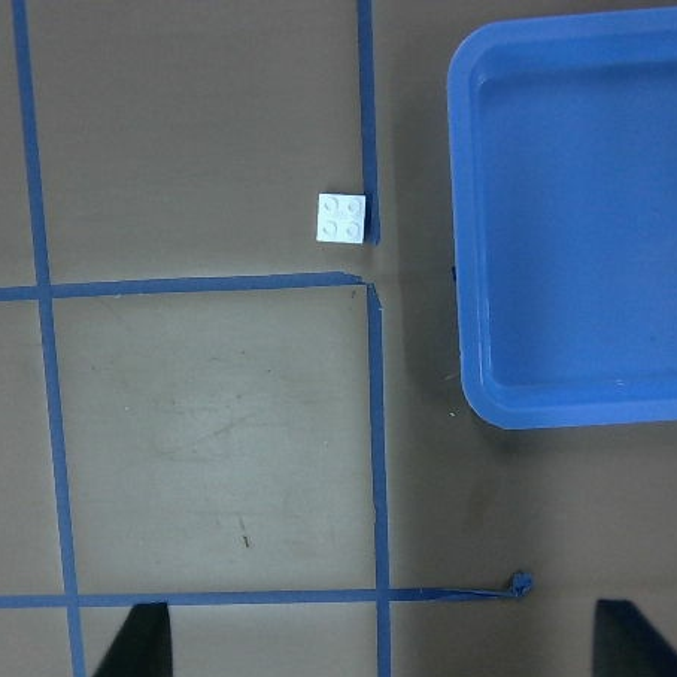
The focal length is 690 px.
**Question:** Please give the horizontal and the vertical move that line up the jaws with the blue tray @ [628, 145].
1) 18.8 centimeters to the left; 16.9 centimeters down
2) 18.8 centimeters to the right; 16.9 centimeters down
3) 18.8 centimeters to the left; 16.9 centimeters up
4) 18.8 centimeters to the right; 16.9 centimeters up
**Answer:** 4

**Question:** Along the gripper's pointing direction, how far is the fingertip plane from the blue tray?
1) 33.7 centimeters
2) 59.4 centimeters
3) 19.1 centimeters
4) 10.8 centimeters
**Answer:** 1

